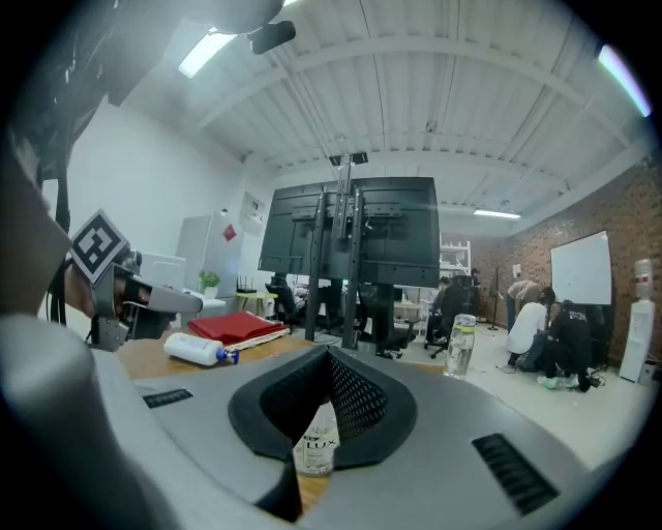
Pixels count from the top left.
Question: Who's closer to the camera, pixel (x=410, y=313) or pixel (x=342, y=345)? Format: JSON
Answer: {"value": "pixel (x=342, y=345)"}

Question: Where along the depth axis is pixel (x=447, y=194), counting from the camera, in m? Roughly is fine. Format: JSON
Answer: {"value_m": 2.8}

Question: Tell me by how much pixel (x=280, y=122) is farther from the camera than pixel (x=428, y=283). Use m. Roughly is fine. Format: JSON
Answer: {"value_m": 0.9}

Question: Measure the straight-line distance from pixel (x=456, y=260) to pixel (x=355, y=155). Use m. Roughly is fine. Format: JSON
Answer: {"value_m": 3.8}

Question: Depth check: is pixel (x=355, y=155) in front of pixel (x=456, y=260) from the camera's point of view? Format: JSON
Answer: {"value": true}

Question: How far off is pixel (x=342, y=345) from pixel (x=447, y=194), in m? Roughly is fine. Format: JSON
Answer: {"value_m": 3.8}

